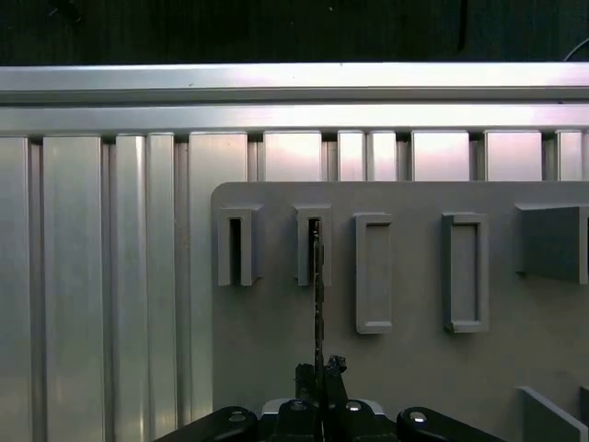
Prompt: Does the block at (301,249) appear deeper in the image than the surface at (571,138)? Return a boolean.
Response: false

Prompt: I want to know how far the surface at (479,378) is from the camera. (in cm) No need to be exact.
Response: 19 cm

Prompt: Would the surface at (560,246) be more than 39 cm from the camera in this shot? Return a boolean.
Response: false

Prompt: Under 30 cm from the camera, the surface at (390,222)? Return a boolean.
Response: true

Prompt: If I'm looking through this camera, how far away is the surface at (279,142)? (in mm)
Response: 194 mm

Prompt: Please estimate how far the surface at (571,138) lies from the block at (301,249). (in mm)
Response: 160 mm

